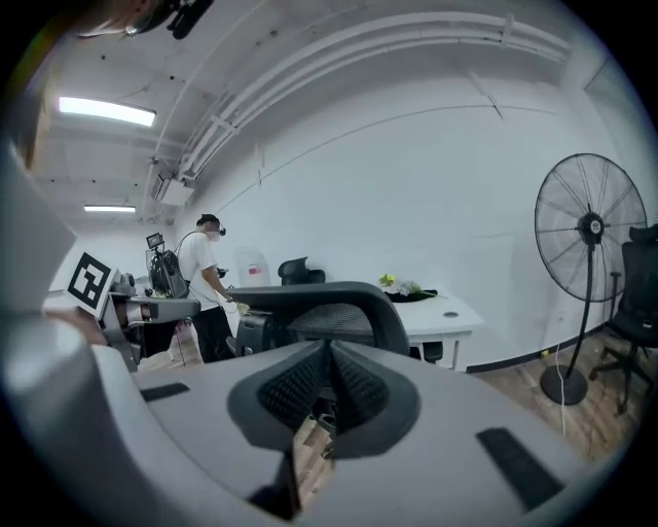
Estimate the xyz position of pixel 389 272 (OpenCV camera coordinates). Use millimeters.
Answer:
(432, 77, 1090)

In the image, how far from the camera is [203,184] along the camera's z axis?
7.806ft

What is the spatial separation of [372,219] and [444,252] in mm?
567

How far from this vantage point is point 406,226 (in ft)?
3.340

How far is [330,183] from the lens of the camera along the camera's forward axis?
4.103 ft

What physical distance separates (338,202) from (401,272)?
2.437ft

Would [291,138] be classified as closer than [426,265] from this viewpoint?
No

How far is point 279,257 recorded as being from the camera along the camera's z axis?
5.077 feet

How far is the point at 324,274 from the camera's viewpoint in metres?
1.212

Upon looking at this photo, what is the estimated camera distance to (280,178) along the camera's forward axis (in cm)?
149.2

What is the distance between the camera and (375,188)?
1.094 m

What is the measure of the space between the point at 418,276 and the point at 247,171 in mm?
2290

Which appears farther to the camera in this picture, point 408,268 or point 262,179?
point 262,179

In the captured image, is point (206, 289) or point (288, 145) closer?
point (206, 289)

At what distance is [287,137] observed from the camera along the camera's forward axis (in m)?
1.444

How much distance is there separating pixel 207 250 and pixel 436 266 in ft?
5.701

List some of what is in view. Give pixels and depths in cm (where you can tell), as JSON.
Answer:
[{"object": "backrest", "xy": [329, 302]}, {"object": "desk", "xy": [444, 310], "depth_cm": 61.4}]

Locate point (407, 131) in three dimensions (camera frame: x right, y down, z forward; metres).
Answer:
(0.619, -1.047, 0.940)
